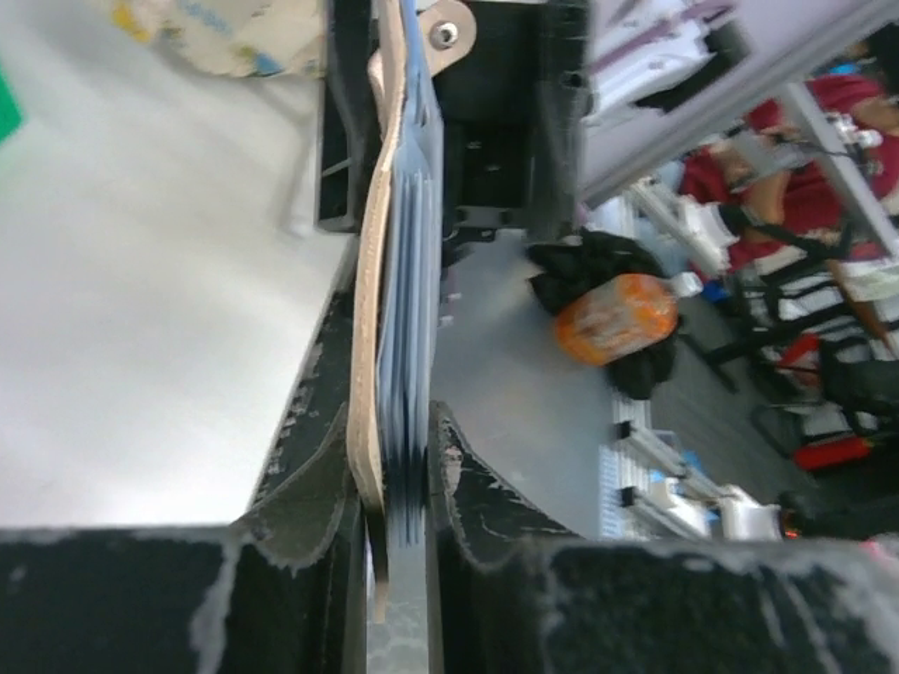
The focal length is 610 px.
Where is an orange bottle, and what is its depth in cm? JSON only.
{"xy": [622, 316], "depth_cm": 84.7}
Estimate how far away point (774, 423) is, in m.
3.84
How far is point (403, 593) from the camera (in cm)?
56.2
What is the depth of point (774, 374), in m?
4.05
